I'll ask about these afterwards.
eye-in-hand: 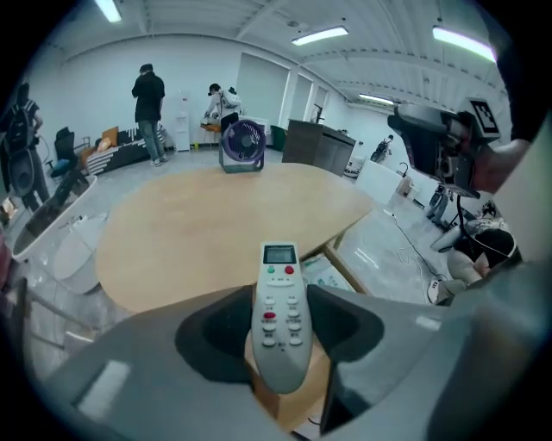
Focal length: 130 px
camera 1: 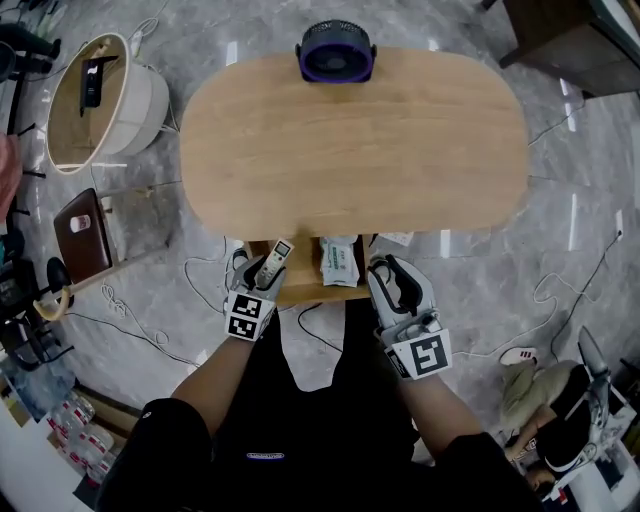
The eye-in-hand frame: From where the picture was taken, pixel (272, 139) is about 3.4 m away.
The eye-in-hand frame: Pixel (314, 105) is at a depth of 3.5 m.
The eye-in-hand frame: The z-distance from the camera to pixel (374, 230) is 1.2 m.
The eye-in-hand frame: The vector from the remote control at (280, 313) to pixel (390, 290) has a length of 1.1 m.
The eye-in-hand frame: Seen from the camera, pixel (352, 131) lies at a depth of 4.3 m.
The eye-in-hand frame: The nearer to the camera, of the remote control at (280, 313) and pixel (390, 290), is the remote control at (280, 313).
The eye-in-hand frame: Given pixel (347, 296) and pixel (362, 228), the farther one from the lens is pixel (362, 228).
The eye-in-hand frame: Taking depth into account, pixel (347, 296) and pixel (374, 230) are 1.5 m apart.
